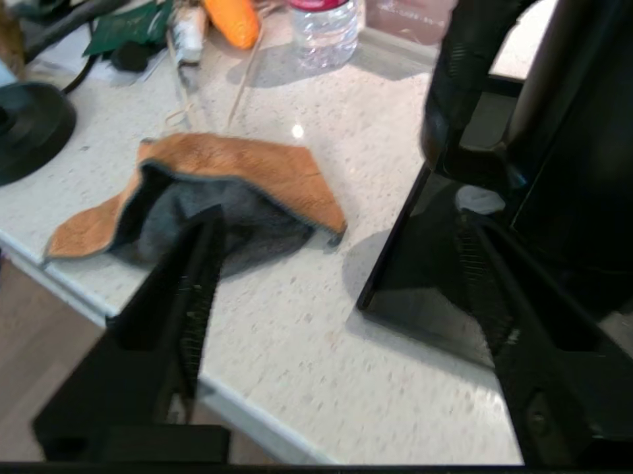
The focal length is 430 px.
(1) What distance is the orange-grey cloth seen at x=226, y=185 from the camera at? Roughly is fine.
Solution: 12 inches.
(2) How far does the spot at pixel x=1, y=144 lie from the point of view of this shot? Roughly is fine.
Solution: 15 inches.
(3) Say the depth of the spot at pixel x=235, y=346. Roughly is fine.
Solution: 11 inches.
(4) Between the spot at pixel x=62, y=134 and the spot at pixel x=328, y=325, which is at greater depth?
Solution: The spot at pixel x=62, y=134.
(5) For this image, determine the depth of the spot at pixel x=215, y=116. Roughly is fine.
Solution: 16 inches.
(6) Find the distance between the spot at pixel x=451, y=372 and the camera. Roughly is fine.
Solution: 10 inches.
(7) Looking at this photo, what's the depth of the spot at pixel x=20, y=371? Roughly is fine.
Solution: 50 inches.
